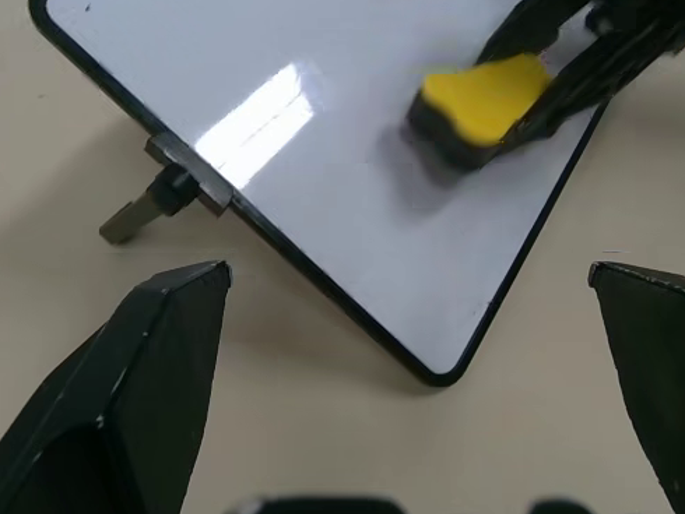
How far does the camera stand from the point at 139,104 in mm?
181

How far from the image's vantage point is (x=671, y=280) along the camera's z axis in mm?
82

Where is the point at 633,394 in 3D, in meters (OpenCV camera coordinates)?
(0.047, 0.022, 0.087)

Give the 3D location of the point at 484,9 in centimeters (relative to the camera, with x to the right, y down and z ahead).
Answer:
(7.1, -12.5, 26.8)

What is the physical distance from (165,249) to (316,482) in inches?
5.04

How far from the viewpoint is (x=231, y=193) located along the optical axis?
18.7cm

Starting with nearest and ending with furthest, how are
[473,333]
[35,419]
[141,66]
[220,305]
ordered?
[35,419] → [220,305] → [141,66] → [473,333]

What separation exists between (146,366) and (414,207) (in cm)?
16.7

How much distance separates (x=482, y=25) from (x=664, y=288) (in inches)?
8.76

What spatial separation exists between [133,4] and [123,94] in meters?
0.04

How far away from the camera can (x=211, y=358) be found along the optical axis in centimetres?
9.5

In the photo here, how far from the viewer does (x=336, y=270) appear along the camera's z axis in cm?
20.1

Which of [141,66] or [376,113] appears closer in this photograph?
[141,66]

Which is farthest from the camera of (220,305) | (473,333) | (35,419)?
(473,333)

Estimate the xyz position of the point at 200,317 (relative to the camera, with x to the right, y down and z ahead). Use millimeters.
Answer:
(-23, 10, 89)

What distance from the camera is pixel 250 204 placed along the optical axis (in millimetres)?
192

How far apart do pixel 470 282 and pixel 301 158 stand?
0.09m

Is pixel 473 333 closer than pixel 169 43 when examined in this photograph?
No

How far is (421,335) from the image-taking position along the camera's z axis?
0.21 meters

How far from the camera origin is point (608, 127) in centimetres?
29.0

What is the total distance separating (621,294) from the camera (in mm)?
93

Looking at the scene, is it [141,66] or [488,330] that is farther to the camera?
[488,330]

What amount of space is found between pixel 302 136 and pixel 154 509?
0.16m
